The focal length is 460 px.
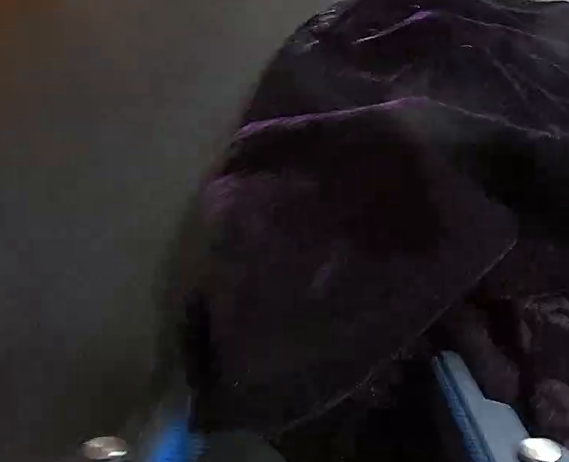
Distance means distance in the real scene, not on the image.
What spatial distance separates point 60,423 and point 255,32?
10.17 inches

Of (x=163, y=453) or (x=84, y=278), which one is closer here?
(x=163, y=453)

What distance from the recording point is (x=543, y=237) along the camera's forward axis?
122 mm

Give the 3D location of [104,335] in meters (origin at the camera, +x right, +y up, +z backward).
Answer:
(-0.060, -0.034, -0.144)

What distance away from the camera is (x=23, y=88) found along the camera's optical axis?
24.1 centimetres

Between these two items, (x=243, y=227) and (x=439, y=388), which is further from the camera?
(x=243, y=227)

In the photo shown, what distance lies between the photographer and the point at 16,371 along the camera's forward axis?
0.431 feet

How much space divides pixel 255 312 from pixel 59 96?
0.652ft

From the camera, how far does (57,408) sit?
12.5 centimetres

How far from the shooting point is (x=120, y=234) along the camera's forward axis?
172 mm

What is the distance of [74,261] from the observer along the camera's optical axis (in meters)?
0.16

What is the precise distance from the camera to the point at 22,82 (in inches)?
9.65

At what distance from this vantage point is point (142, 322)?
14.8cm

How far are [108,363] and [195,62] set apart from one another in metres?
0.19

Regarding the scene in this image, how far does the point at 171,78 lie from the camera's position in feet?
0.81

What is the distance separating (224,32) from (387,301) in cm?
24.6

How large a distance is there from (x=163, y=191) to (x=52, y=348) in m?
0.08

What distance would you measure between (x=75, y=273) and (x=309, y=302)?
0.320 feet

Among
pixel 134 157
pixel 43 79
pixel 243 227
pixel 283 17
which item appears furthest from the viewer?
pixel 283 17

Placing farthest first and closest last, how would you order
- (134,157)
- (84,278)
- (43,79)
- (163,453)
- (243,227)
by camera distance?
1. (43,79)
2. (134,157)
3. (84,278)
4. (243,227)
5. (163,453)

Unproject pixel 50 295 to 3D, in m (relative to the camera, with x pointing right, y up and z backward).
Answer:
(-0.085, -0.023, -0.152)

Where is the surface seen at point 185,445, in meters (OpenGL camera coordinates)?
(-0.019, -0.040, -0.080)

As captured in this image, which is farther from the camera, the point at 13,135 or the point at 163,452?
the point at 13,135
